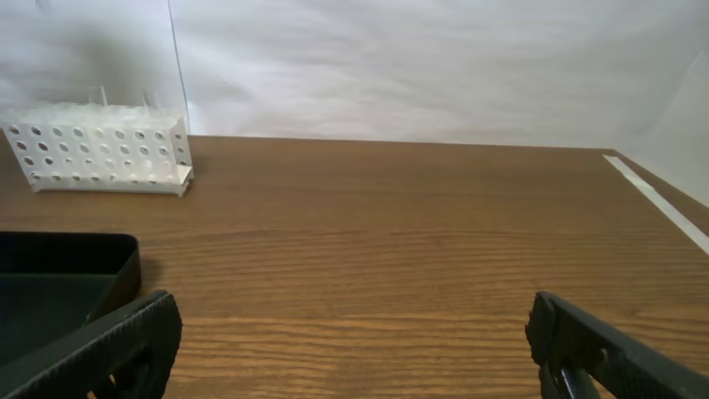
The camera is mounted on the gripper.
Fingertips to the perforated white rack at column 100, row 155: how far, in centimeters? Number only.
44.8
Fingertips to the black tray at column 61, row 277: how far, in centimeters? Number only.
35.0
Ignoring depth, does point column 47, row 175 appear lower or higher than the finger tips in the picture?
higher
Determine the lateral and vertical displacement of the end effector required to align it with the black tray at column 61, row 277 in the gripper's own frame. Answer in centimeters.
26.7 to the left; 14.0 down
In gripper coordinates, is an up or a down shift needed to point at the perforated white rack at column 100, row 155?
down
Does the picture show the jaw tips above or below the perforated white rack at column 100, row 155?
below
